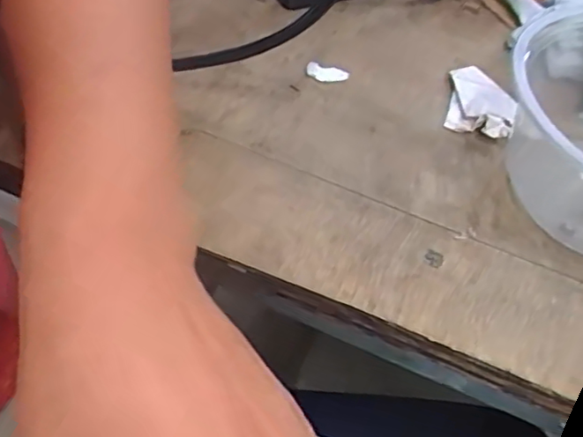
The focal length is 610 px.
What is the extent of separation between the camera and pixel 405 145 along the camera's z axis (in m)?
0.28

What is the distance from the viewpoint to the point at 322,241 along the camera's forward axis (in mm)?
241

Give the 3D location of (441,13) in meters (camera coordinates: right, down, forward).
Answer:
(0.085, -0.116, 0.347)

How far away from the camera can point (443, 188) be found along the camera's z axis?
264 mm

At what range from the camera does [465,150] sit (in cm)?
27.8

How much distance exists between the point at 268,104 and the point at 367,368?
0.436ft

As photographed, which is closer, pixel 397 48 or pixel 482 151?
pixel 482 151

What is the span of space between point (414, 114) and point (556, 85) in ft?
0.28

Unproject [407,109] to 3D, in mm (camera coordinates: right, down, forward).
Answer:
(55, -52, 292)

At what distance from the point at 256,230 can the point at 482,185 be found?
0.10 m

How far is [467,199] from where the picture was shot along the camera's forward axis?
0.26 meters

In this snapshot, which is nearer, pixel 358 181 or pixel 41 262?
pixel 41 262

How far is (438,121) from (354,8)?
96 millimetres

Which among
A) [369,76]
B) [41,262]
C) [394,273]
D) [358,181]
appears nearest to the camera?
[41,262]

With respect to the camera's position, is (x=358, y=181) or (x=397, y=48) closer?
(x=358, y=181)

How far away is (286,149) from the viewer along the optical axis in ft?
0.87

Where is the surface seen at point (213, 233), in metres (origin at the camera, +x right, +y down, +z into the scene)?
(-0.030, 0.006, 0.233)

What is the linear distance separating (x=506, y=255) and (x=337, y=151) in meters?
0.08

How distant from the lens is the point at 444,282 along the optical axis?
23.3cm

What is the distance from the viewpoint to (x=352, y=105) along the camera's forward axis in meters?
0.29

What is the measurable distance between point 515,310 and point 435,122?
10.1cm

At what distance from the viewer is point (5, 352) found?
0.24 meters

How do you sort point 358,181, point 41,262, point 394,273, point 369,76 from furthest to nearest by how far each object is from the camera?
point 369,76, point 358,181, point 394,273, point 41,262
